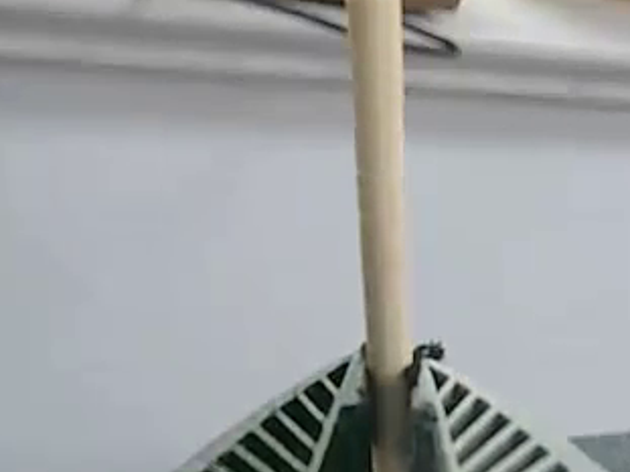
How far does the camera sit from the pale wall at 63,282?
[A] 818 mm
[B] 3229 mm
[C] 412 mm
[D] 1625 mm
C

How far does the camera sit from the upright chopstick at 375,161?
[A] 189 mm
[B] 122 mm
B

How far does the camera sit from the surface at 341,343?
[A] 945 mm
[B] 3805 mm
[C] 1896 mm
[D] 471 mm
D

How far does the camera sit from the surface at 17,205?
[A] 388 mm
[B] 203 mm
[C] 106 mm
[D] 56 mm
A

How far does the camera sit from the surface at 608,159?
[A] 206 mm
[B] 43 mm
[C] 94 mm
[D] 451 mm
D

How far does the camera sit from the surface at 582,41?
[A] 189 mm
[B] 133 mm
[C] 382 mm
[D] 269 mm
C

